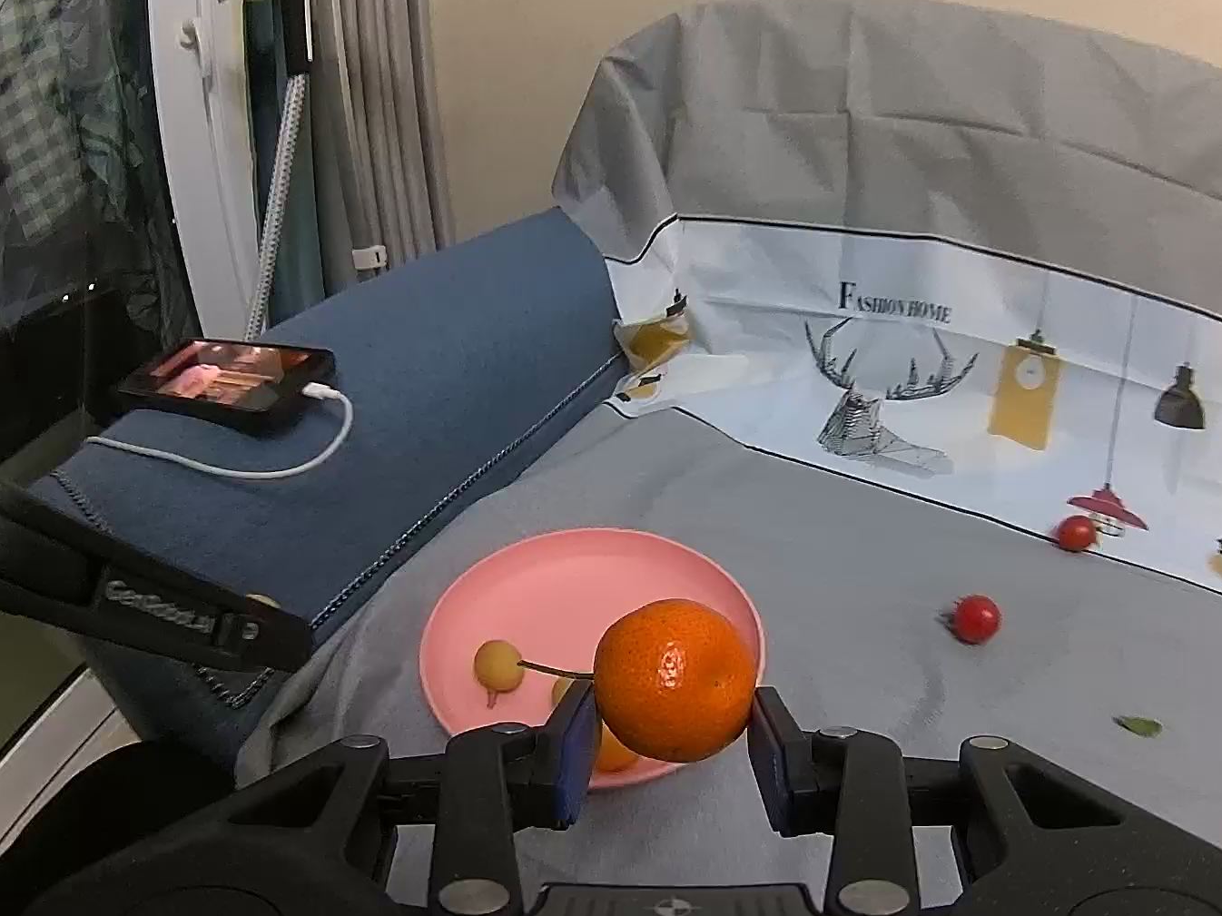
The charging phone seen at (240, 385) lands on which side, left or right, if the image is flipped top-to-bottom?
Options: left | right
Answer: left
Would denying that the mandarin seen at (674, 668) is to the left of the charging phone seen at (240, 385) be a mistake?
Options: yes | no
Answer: no
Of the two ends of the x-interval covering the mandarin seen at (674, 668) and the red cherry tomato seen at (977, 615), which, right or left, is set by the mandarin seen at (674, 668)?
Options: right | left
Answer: left
